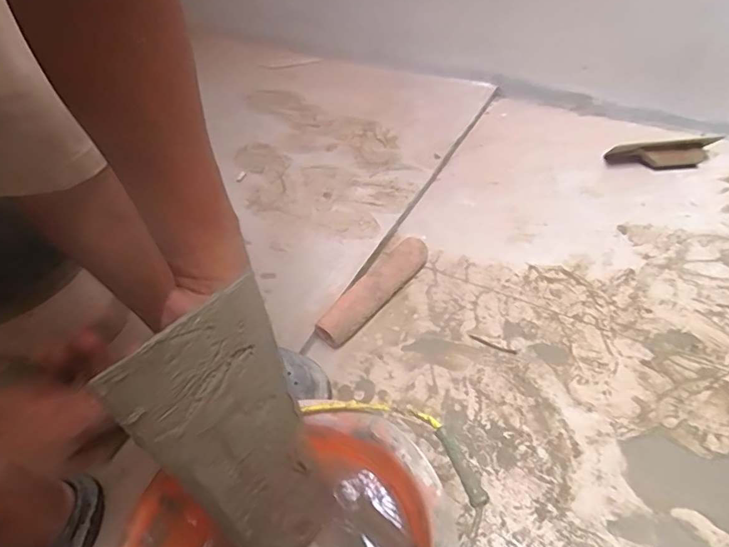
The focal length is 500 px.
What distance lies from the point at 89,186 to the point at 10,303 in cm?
38.2

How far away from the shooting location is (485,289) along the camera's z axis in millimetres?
801

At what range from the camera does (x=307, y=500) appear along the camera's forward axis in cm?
45.2

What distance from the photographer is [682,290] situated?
30.24 inches

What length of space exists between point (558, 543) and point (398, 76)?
999 mm

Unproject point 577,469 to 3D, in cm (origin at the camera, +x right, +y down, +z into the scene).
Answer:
(26.3, 24.3, 61.4)

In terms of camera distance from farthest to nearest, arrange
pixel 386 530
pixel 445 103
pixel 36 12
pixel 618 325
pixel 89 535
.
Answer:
pixel 445 103
pixel 618 325
pixel 89 535
pixel 386 530
pixel 36 12

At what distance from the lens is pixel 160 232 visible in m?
0.349

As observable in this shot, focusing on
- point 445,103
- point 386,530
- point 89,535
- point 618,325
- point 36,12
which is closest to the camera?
point 36,12

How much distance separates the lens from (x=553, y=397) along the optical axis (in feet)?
2.211

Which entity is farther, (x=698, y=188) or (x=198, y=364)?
(x=698, y=188)

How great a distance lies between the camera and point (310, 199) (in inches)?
37.90

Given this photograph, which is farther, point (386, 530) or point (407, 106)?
point (407, 106)

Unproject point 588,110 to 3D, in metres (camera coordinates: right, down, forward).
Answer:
(0.474, -0.345, 1.067)

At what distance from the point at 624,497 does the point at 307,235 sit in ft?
1.993

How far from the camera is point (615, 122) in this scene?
1.027 m

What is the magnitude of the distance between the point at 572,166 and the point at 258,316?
0.809 meters

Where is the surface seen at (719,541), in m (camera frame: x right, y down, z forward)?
(0.396, 0.299, 0.549)

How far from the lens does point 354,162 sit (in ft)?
3.318

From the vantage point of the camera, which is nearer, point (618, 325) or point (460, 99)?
point (618, 325)

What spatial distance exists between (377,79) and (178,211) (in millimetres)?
947

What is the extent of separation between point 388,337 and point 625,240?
1.431ft

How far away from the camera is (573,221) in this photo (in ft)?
2.856
